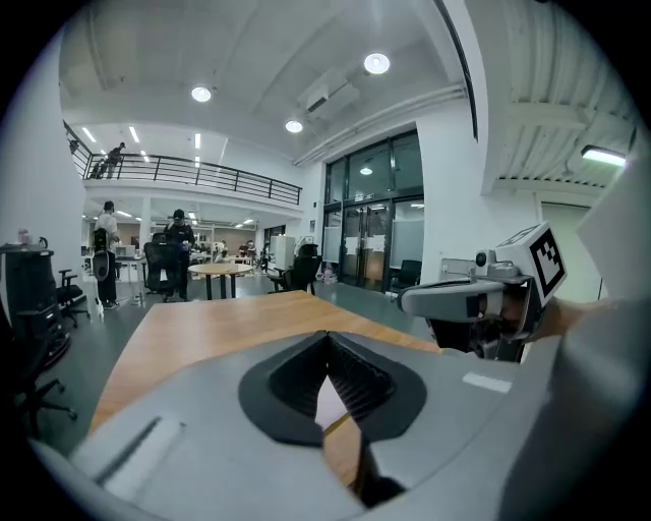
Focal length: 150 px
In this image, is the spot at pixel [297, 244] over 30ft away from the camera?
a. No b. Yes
a
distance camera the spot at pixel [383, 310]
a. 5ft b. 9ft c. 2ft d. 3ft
b
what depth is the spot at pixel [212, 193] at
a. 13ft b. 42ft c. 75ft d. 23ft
a
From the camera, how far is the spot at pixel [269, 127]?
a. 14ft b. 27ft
a
